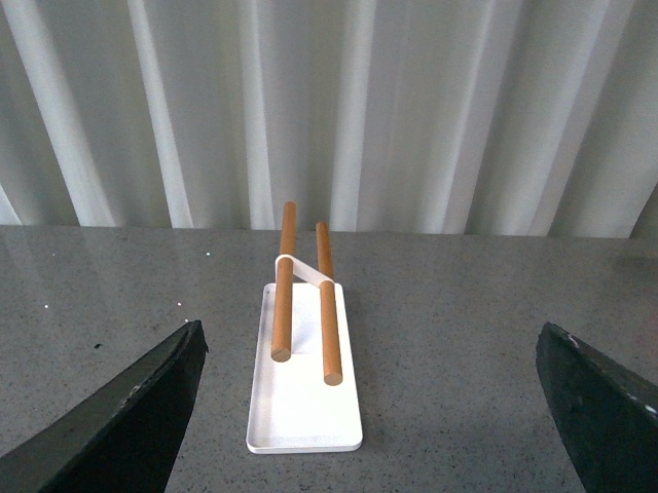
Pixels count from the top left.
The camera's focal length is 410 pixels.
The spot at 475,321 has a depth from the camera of 53.7 cm.
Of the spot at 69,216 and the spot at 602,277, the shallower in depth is the spot at 602,277.
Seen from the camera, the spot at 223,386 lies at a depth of 42.9 cm.
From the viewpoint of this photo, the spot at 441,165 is 68.4 cm away.
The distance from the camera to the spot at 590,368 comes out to 8.1 cm.
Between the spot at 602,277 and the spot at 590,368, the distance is 68.0 cm.
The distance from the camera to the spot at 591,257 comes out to 70.1 cm.
